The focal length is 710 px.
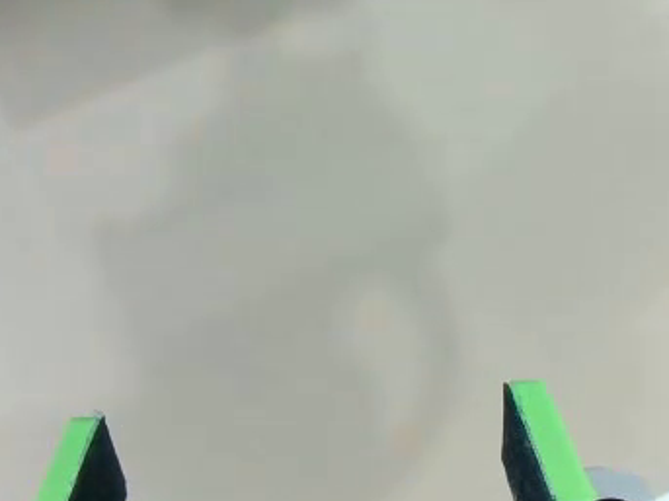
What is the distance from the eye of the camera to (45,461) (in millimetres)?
353

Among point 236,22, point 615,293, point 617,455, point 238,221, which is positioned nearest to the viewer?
point 236,22

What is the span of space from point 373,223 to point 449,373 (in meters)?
0.089

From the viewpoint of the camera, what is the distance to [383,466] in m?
0.369

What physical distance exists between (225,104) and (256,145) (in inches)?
0.93

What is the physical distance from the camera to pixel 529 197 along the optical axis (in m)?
0.336

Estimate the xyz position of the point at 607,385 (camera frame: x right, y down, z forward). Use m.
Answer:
(0.151, 0.075, 0.368)

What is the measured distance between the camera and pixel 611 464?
382mm

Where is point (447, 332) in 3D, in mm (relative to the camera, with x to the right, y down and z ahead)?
(57, 41, 351)

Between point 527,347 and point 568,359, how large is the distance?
2.6 cm

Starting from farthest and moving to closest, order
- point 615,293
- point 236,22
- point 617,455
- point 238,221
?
point 617,455 > point 615,293 > point 238,221 > point 236,22

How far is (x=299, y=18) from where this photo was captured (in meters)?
0.306

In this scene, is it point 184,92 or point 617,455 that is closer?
point 184,92

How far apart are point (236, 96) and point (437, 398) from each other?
0.182 metres

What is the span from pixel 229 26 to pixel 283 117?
0.049 m

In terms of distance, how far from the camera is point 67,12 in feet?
0.968

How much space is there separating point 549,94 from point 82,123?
8.68 inches

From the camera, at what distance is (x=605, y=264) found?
0.349 m

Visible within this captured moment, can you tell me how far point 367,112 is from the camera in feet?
1.048

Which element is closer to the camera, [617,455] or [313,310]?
[313,310]

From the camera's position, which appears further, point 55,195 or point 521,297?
point 521,297

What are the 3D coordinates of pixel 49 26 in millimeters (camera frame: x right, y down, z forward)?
(-130, -103, 296)

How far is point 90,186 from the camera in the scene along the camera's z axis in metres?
0.317
